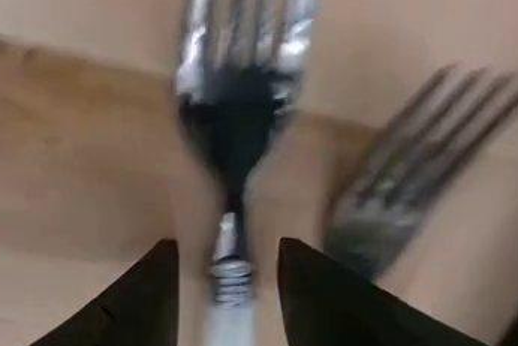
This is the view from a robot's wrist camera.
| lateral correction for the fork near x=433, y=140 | right |
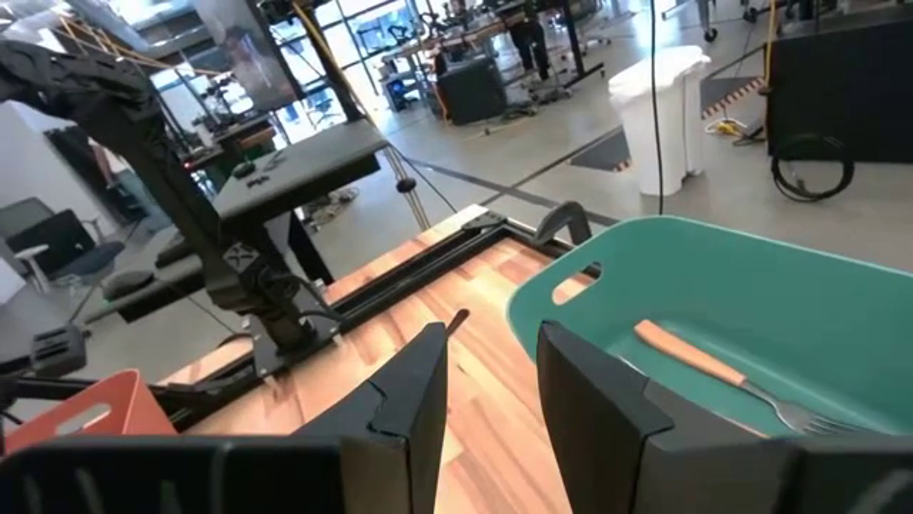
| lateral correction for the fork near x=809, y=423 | right |
